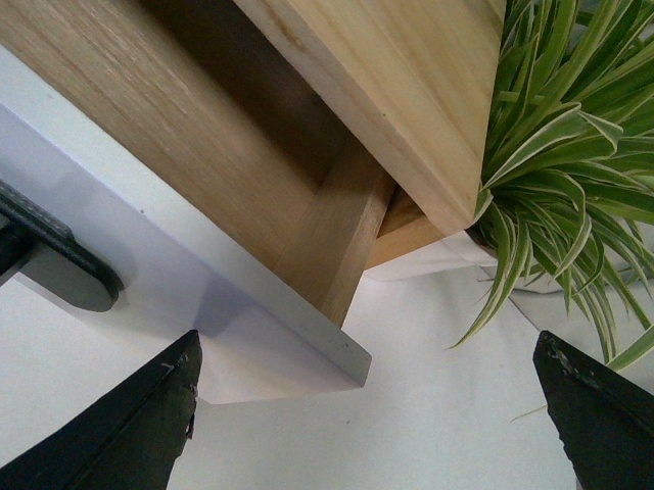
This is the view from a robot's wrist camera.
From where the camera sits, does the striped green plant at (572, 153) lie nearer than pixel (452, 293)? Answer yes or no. Yes.
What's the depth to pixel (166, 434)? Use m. 0.082 meters.
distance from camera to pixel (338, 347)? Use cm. 9.3 centimeters.
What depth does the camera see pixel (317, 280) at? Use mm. 135 millimeters.
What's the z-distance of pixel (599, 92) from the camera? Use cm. 24.7 centimeters.
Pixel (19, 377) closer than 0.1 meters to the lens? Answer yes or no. No.
